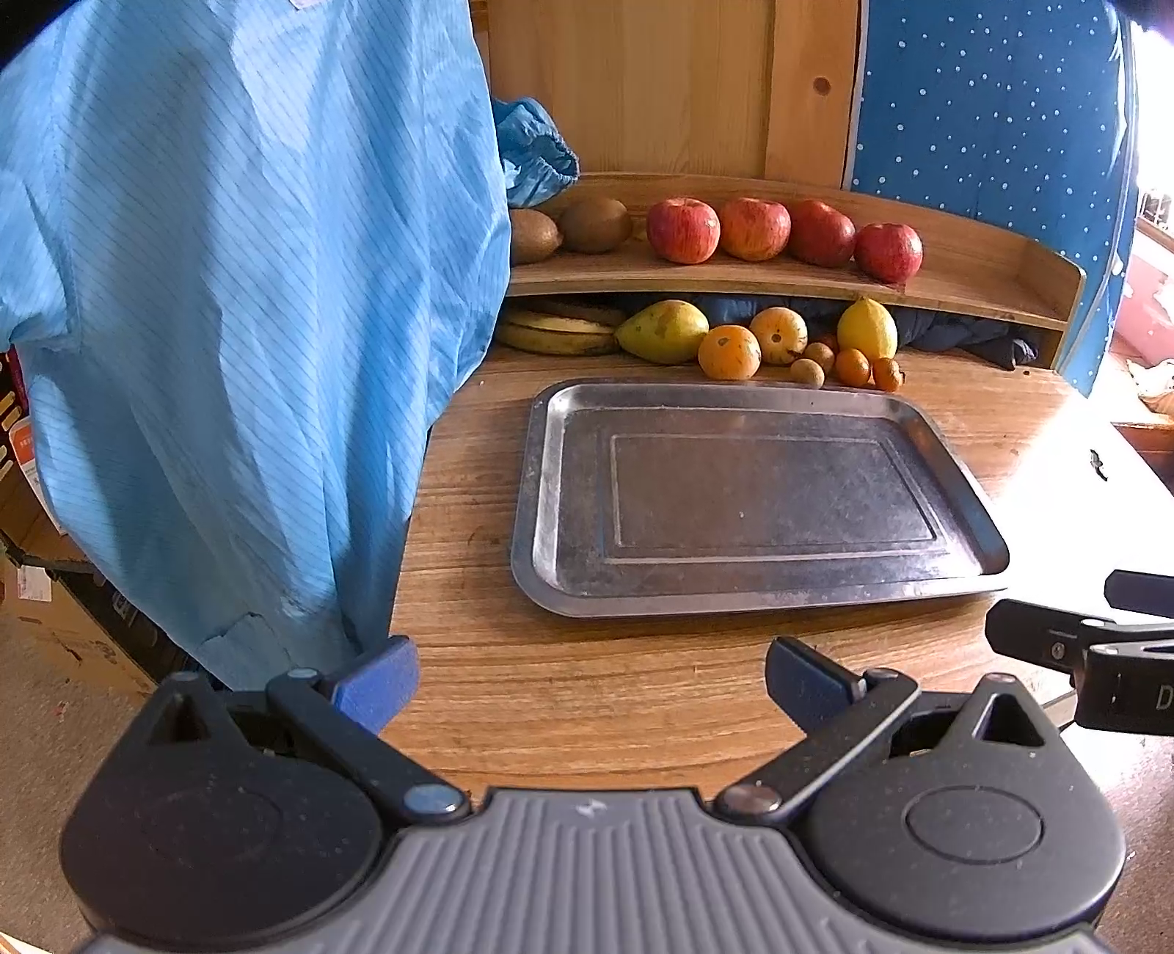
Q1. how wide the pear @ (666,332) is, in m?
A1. Probably around 0.061 m.

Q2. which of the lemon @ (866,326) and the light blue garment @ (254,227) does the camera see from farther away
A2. The lemon is the more distant one.

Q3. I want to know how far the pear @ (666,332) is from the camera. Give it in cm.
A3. Somewhere near 43.1 cm.

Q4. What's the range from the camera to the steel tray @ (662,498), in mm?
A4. The steel tray @ (662,498) sits about 362 mm away.

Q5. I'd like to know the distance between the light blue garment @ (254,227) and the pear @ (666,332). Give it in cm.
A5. ~32.6 cm

